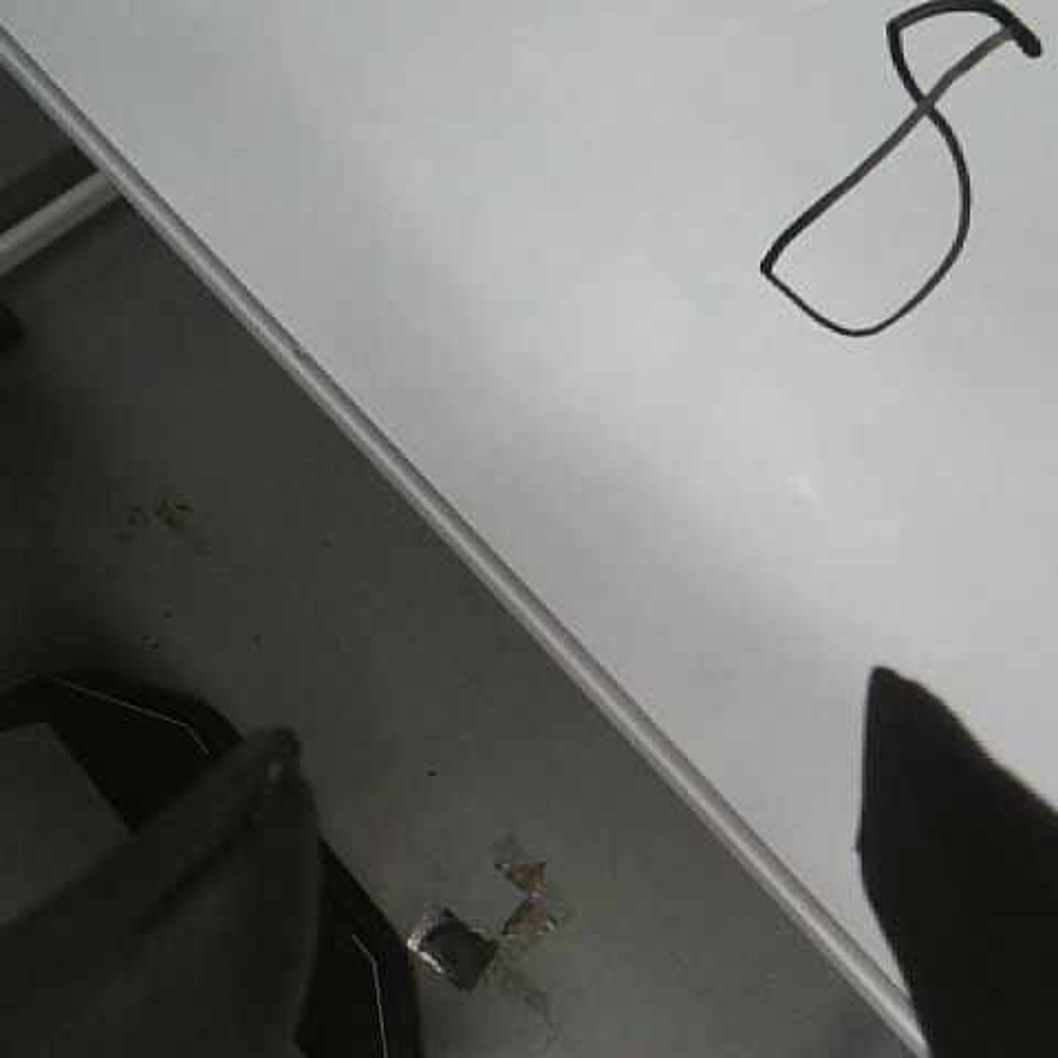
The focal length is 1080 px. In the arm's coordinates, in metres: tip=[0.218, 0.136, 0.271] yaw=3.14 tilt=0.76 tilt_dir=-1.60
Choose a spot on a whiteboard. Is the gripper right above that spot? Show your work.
Whiteboard: at (605, 289)
Going straight down, the gripper lands at: (573, 948)
Gap right in the picture ≈ 0.015 m
Gap up in the picture ≈ 0.198 m
Picture right, in the arm's axes = (cos(yaw), sin(yaw)) = (cos(3.14), sin(3.14)) = (-1.000, 0.002)
Picture up, in the arm's axes = (-sin(yaw), cos(yaw)) = (-0.002, -1.000)
Move = gap right · picture right + gap up · picture up = 0.015 · (-1.000, 0.002) + 0.198 · (-0.002, -1.000) = (-0.015, -0.198) m
Target = tip + move = (0.218, 0.136) + (-0.015, -0.198) = (0.203, -0.062) m
Distance to move = √((-0.015)² + (-0.198)²) = 0.199 m
Lined up (within 0.02 m)? 0.199 ≥ 0.02, so no
